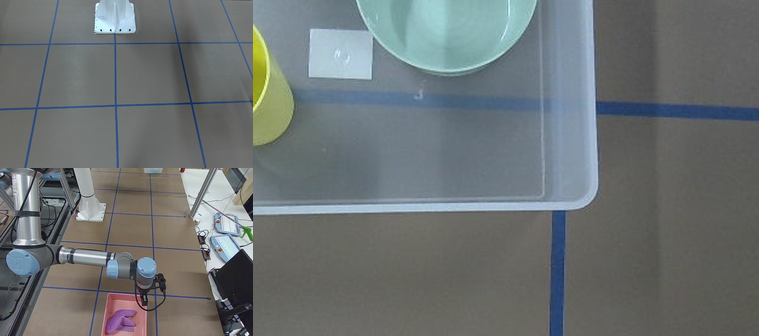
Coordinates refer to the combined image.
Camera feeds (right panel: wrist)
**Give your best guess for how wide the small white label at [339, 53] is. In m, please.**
0.045 m, roughly.

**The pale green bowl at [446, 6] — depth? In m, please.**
The camera is 0.407 m from the pale green bowl at [446, 6].

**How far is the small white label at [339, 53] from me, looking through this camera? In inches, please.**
About 15.9 in.

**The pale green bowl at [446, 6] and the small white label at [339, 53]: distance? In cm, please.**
8.4 cm

